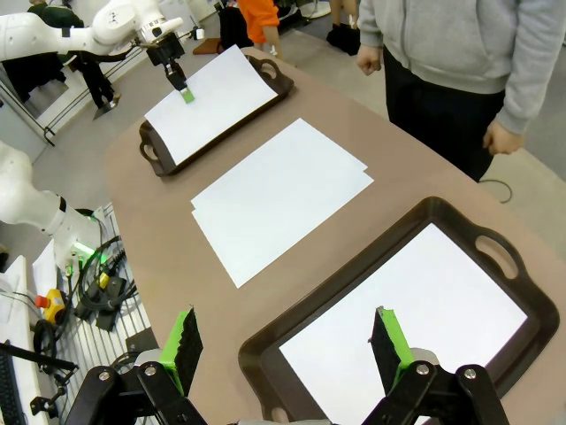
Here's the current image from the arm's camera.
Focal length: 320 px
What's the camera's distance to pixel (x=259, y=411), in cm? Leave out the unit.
40.2

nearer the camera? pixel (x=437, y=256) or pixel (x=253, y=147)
pixel (x=437, y=256)

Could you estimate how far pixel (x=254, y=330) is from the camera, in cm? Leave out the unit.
46.9

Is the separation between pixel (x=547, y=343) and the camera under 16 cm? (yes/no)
no

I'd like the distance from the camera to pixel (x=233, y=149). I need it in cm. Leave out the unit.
69.2

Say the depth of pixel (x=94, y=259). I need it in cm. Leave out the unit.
84.1

